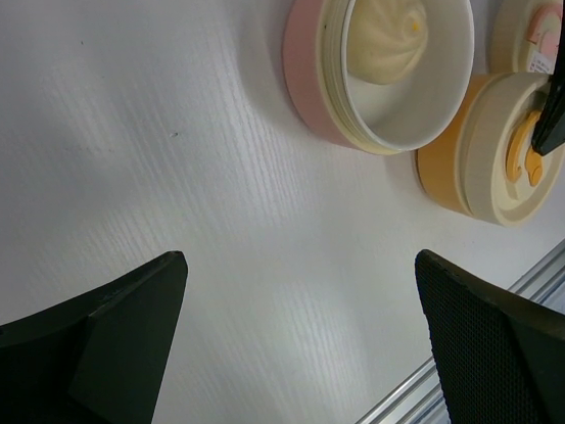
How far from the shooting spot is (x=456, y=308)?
0.355 ft

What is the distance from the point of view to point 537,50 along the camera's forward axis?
13.57 inches

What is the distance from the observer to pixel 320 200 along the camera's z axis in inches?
10.99

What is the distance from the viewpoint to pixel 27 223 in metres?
0.189

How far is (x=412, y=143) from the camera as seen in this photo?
0.237m

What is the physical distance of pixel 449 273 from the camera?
11.5 cm

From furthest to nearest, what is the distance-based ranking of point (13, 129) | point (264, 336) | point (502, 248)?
1. point (502, 248)
2. point (264, 336)
3. point (13, 129)

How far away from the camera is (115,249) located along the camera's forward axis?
21.4cm

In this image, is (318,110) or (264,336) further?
(264,336)

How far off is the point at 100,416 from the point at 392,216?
0.887 ft

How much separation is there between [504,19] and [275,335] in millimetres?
320

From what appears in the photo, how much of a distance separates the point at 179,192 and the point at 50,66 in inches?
3.31

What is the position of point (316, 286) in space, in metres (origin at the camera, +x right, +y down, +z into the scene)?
(0.025, 0.056, 0.297)

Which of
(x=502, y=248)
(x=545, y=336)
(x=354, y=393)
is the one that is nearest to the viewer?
(x=545, y=336)

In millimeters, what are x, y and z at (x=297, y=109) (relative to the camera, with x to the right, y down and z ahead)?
(10, -63, 246)

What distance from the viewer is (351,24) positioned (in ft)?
0.704

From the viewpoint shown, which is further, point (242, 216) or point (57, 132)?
point (242, 216)

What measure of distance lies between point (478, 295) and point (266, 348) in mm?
214

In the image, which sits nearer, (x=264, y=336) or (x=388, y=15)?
(x=388, y=15)

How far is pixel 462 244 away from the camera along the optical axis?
0.387 m

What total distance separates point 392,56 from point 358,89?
4.1 centimetres

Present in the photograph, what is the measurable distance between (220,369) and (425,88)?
233 millimetres

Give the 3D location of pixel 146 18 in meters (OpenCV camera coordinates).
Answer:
(-0.066, -0.094, 0.194)
